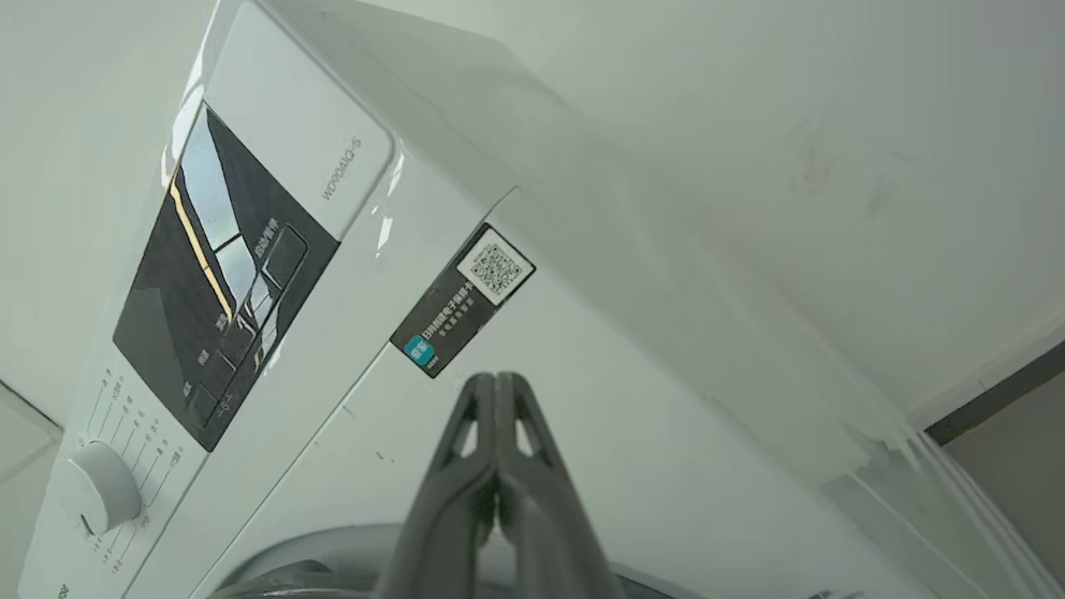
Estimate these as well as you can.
[request] the QR code, width
Use a full sentence.
[reply] A grasp on the QR code requires a jaw opening of about 21 mm.
[request] distance from the white dial to the QR code? Use a full sentence.
[reply] The actual distance between the white dial and the QR code is close to 279 mm.
[request] How far does the white dial lie from the point of view of this shot? Tell me briefly.
[reply] The white dial sits 307 mm from the camera.
[request] How do the QR code and the control panel compare, which is closer to the camera? Use a full sentence.
[reply] Between the QR code and the control panel, the one closer to the camera is the QR code.
